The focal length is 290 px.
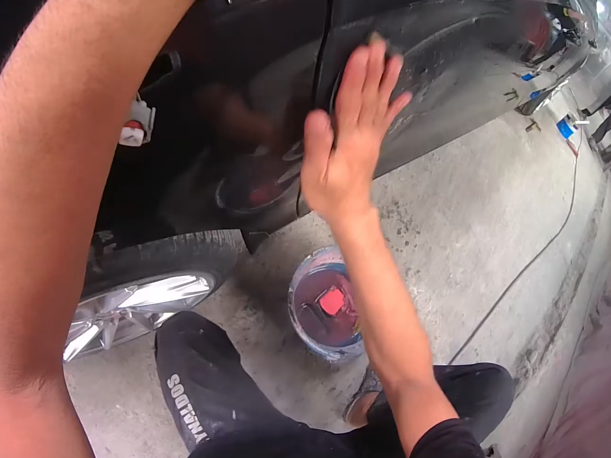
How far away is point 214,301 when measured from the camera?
0.80 m

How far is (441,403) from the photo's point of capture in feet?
0.88

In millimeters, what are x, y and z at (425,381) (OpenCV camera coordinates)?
(146, 180, 288)

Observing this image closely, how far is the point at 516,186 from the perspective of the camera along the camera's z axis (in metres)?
1.28

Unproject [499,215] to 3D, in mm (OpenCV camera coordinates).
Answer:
(945, -70, 1174)

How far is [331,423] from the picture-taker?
28.14 inches

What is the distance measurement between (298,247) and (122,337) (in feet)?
1.97

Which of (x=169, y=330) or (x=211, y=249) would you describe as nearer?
(x=211, y=249)

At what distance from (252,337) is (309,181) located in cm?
65.3

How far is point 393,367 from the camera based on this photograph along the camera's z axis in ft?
1.01

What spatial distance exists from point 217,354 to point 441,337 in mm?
786

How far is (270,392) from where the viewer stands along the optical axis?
736 millimetres

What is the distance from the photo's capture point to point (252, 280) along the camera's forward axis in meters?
0.86

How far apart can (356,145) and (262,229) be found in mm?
318

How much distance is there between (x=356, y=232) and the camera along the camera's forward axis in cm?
31.0

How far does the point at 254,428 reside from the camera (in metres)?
0.42

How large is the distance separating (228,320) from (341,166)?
0.67 meters

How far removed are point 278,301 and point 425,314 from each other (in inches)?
20.39

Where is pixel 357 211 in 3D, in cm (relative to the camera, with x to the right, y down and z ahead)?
(5.6, -1.9, 30.4)
